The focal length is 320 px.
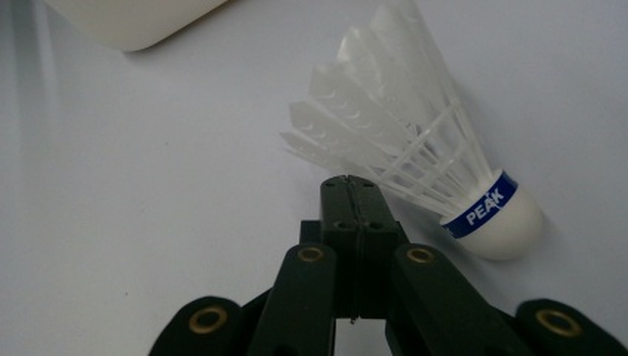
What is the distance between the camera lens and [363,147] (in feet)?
0.325

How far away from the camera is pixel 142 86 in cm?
18.7

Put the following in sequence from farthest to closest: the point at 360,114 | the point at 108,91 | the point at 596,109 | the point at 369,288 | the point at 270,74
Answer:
the point at 108,91 → the point at 270,74 → the point at 596,109 → the point at 360,114 → the point at 369,288

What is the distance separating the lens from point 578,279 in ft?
0.331

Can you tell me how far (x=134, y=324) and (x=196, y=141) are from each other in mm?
85

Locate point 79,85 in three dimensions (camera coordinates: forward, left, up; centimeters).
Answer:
(20.3, 14.9, 5.9)

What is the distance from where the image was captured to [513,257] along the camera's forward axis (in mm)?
105

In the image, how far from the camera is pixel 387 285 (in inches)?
2.90

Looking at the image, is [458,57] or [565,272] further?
[458,57]

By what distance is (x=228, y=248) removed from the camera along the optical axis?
0.437ft

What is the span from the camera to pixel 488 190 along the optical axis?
79 millimetres

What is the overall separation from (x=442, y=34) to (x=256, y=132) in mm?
98

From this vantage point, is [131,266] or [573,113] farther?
[131,266]

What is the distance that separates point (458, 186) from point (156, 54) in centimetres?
19.1

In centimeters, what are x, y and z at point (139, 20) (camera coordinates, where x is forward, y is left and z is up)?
(17.2, 9.4, 8.5)

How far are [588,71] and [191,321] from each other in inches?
6.36

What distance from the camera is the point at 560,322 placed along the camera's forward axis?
2.08 inches

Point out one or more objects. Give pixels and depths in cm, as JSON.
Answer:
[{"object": "shuttlecock", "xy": [415, 140], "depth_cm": 8.8}]
